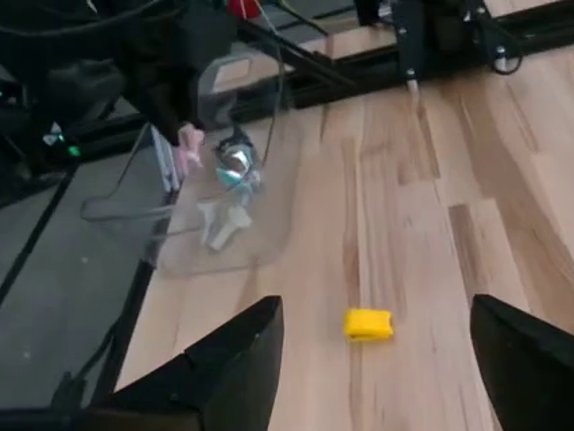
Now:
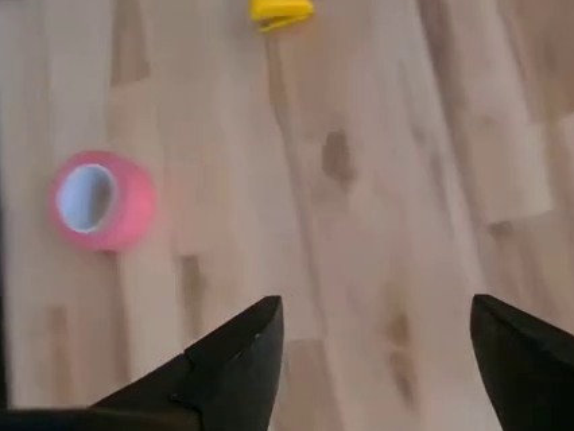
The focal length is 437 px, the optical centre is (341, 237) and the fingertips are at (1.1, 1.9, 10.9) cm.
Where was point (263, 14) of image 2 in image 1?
[353, 331]
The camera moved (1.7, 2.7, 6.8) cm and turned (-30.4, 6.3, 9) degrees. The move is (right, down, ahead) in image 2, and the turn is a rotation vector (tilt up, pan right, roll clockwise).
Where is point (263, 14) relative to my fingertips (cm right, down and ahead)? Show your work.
In image 1: (353, 331)
Lens distortion: small
With the camera's turn undone = (353, 331) rotated by (30.4, -6.3, -9) degrees = (300, 94)
Disparity in y = 94 - 14 = 80 px
Pixels from centre = 94 - 237 = -143 px
Depth = (focal length × move down - pixels from centre × move ahead) / disparity = (437 × 2.7 - (-143) × 6.8) / 80 = (1179.9 - (-972.4)) / 80 = 2152.3 / 80 = 26.9 cm
Right of the camera ≈ -4.9 cm
Down from the camera ≈ -13.9 cm
Offset = (right, down, depth) - fingertips = (-4.9, -13.9, 26.9) - (1.1, 1.9, 10.9) = (-6.0, -15.8, 16.0) cm
Between the fingers? no
